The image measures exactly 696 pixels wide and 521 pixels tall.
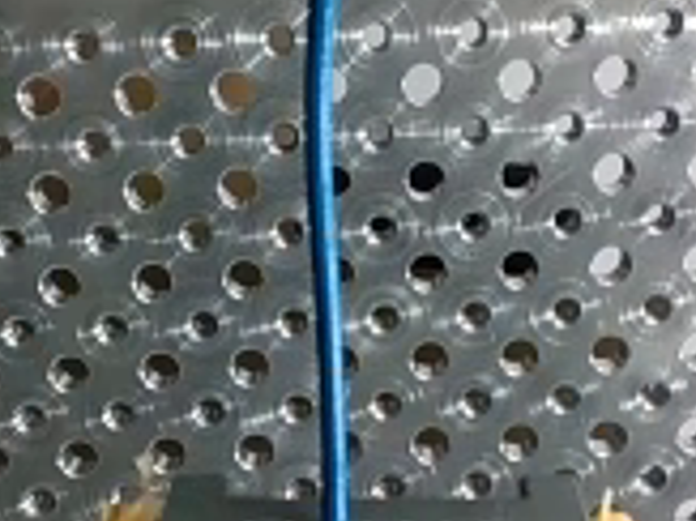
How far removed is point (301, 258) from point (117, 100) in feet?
0.17

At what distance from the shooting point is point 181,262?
27.9 cm

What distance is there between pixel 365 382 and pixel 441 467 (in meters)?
0.03

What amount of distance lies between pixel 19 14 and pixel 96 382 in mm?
79

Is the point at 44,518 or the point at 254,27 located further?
the point at 44,518

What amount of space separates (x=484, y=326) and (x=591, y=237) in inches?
1.18

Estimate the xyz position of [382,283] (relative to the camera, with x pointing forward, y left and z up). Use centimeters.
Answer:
(28.0, -0.7, -0.5)

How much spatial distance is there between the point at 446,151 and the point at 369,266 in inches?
1.17

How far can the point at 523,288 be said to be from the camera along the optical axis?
11.07 inches

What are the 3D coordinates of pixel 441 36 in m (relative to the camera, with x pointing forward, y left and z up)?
(0.270, -0.019, 0.046)

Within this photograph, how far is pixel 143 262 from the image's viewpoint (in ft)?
0.92

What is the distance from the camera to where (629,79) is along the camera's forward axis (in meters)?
0.27

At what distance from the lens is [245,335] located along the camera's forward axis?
0.926 ft

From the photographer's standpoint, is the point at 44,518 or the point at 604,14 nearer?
the point at 604,14

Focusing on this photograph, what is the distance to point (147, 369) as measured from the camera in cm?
28.6

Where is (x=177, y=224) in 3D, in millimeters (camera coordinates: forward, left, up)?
(277, 37, 8)

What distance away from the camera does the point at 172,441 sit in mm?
291

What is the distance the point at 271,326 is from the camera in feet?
0.92

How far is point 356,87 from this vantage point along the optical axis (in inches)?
10.69
